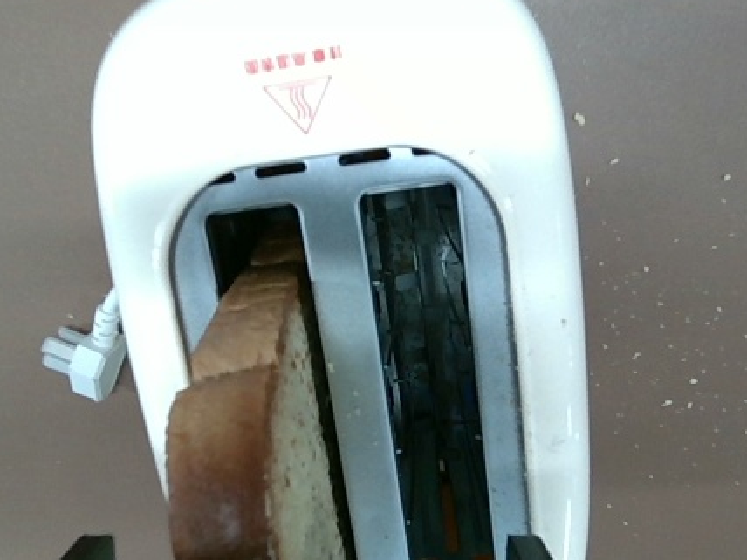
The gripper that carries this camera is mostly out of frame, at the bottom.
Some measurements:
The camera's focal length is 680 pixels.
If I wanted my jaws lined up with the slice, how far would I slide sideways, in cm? 0.8 to the left
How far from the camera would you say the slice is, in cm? 12.1
